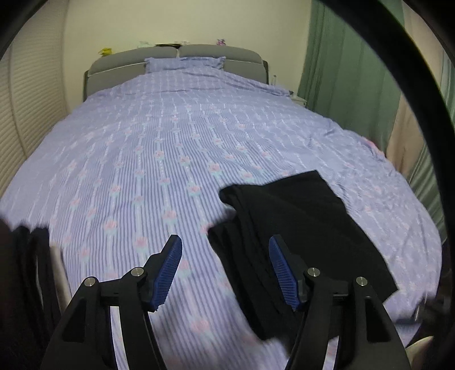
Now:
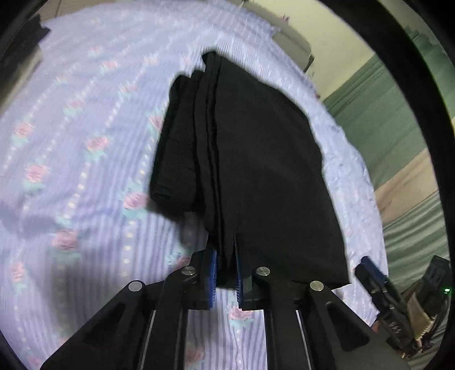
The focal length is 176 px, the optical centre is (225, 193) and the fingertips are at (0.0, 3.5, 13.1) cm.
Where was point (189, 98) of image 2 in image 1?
[236, 241]
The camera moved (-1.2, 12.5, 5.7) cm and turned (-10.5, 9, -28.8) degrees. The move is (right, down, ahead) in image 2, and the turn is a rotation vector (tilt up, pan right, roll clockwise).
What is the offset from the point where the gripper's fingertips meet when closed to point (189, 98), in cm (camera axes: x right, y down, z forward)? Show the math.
Match in image 1: (236, 241)
Lens distortion: too large to triangulate
Estimated depth ≈ 16.3 cm
Right of the camera ≈ -3.8 cm
Down from the camera ≈ -10.1 cm
From the fingertips = (right, down, depth) − fingertips = (-3.8, -10.1, 16.3) − (0.0, 3.5, 13.1) = (-3.8, -13.6, 3.2) cm
Between the fingers? no
